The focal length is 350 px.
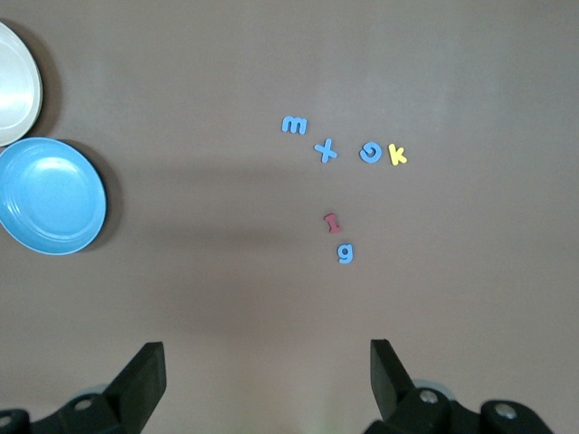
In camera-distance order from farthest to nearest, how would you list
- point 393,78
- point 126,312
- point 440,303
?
1. point 126,312
2. point 440,303
3. point 393,78

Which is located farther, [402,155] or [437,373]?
[437,373]

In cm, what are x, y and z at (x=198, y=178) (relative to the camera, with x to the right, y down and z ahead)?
(-15.4, -6.6, 58.0)

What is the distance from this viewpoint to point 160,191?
0.589 metres

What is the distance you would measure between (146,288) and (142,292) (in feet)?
0.034

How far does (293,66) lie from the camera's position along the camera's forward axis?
0.531m

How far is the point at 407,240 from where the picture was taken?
1.907 ft

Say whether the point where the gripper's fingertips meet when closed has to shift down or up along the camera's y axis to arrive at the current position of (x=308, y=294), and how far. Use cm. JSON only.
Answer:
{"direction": "down", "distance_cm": 7.3}

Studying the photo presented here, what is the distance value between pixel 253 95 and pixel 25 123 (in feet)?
1.232

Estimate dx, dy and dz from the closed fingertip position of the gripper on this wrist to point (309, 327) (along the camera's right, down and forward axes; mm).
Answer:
(44, 137, 465)

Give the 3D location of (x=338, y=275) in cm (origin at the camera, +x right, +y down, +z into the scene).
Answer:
(8.1, 9.8, 60.3)

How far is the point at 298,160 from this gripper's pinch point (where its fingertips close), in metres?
0.428

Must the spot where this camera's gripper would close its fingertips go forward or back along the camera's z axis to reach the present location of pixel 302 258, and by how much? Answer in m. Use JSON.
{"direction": "forward", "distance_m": 0.436}

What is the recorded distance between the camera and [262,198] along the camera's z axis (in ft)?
1.906

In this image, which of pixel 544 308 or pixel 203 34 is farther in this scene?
pixel 544 308

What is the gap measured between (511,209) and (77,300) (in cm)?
77.7

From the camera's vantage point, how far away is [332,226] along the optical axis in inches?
22.80

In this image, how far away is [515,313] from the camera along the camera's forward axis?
0.600 meters

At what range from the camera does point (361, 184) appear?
56.6 cm

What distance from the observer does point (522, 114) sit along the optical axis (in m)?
0.527

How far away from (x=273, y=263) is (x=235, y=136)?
0.221 metres

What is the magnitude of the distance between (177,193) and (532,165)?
1.875 feet

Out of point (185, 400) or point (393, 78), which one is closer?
point (393, 78)

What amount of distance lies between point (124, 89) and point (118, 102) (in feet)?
0.080

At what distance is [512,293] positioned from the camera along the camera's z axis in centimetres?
59.2

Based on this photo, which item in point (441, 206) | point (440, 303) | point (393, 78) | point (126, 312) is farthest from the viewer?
point (126, 312)

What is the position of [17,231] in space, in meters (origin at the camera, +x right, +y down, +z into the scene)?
(-0.475, 0.023, 0.601)
